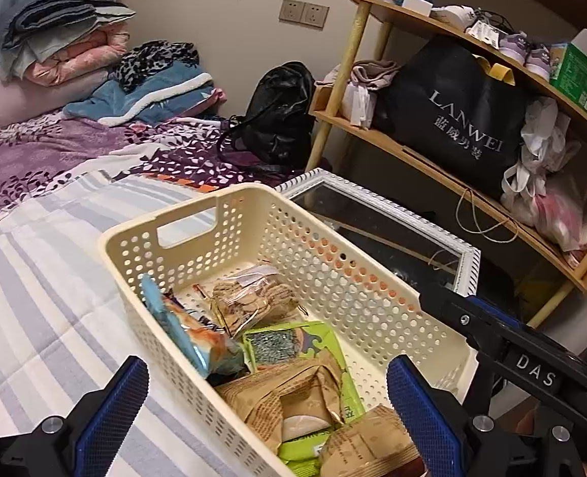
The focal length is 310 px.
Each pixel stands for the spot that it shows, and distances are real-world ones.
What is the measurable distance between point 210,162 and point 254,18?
0.634 m

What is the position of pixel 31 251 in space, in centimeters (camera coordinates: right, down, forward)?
(-36.2, 0.6, 32.2)

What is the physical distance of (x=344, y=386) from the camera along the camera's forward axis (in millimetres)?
234

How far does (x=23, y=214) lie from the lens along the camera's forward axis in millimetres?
461

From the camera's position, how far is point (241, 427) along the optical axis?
13.6 centimetres

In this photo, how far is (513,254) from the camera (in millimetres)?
798

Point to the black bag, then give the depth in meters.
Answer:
[456,113], 0.547 meters

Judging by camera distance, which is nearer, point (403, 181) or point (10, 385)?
point (10, 385)

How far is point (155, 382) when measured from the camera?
231 mm

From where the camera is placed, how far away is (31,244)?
336 millimetres

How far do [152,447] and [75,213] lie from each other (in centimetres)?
39.9

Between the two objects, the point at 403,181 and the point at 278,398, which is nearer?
the point at 278,398

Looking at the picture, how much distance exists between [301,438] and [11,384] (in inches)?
10.58

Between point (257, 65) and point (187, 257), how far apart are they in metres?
0.972

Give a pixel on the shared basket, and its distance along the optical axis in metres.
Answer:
(247, 256), 0.377 metres

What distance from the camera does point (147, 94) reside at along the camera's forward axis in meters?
0.964

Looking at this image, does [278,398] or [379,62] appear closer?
[278,398]

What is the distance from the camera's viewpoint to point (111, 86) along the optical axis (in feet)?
3.212

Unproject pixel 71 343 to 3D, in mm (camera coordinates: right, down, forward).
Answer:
(-213, 96, 234)
